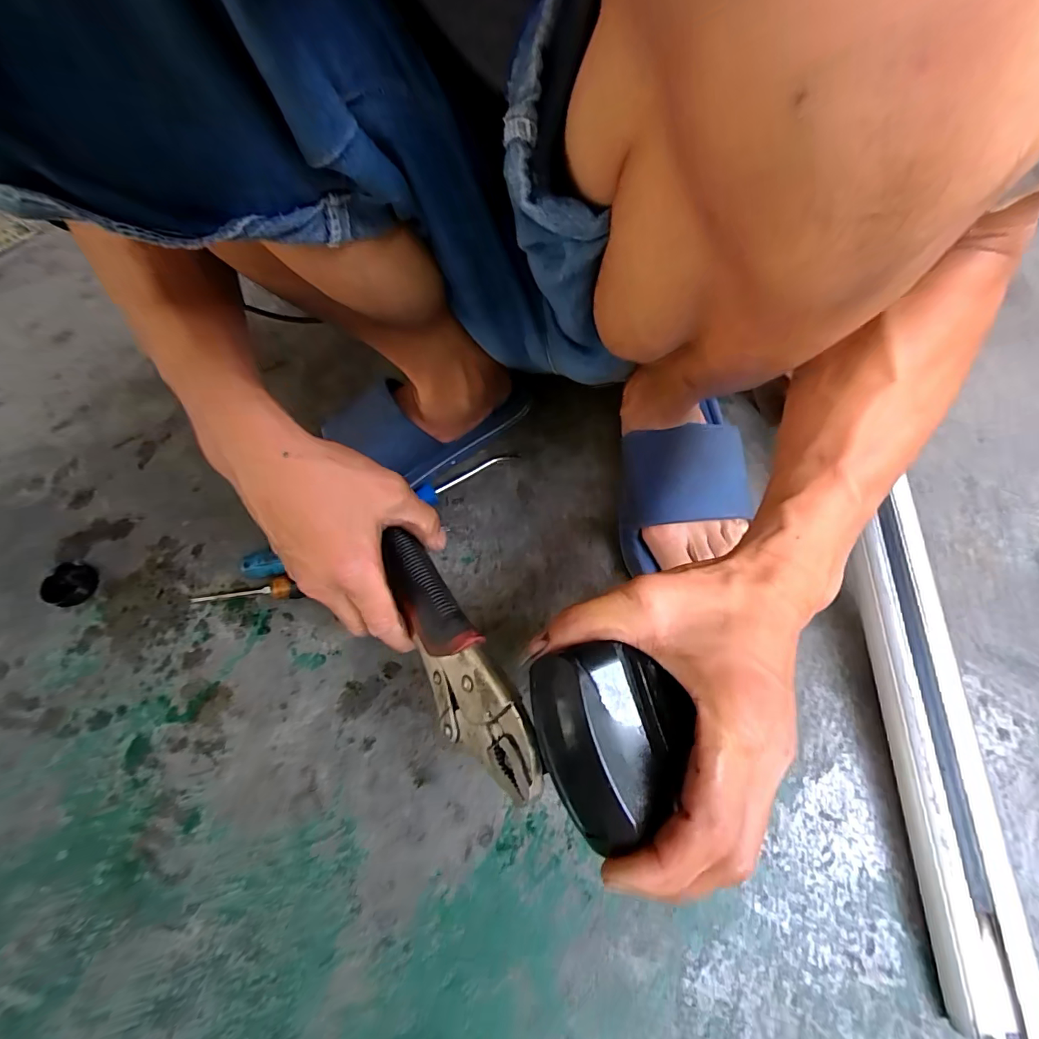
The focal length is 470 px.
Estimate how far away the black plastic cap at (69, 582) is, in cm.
47.9
